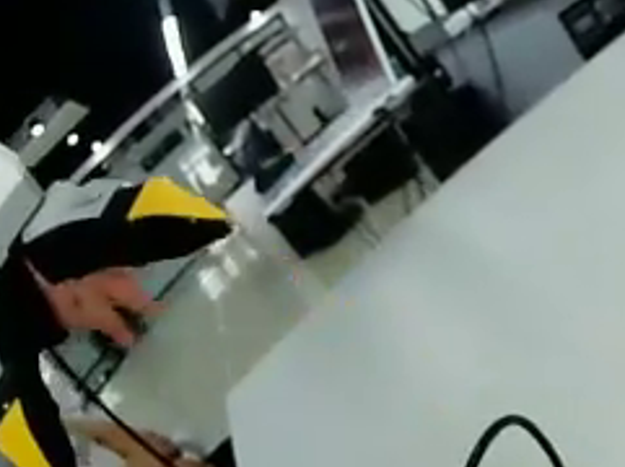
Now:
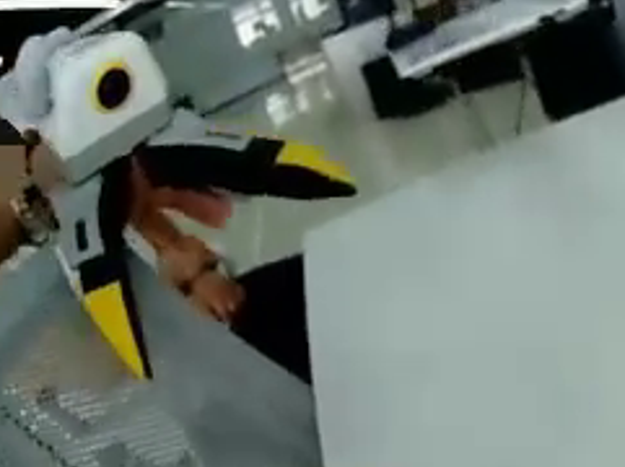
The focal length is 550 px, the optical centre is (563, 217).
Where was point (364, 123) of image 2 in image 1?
[290, 268]
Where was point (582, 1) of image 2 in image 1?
[408, 81]
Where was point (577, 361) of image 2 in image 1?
[475, 427]
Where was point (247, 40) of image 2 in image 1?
hidden
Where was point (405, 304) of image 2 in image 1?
[322, 428]
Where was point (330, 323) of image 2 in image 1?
out of view
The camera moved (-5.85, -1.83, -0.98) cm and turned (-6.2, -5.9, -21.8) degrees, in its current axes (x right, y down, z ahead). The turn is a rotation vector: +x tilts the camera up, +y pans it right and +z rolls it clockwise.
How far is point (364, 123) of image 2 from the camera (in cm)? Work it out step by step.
Match in image 1: (290, 268)
Lens distortion: too large to triangulate
Depth: about 374.7 cm
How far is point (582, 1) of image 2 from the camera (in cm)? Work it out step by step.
Match in image 1: (408, 81)
Lens distortion: too large to triangulate
Depth: about 69.3 cm
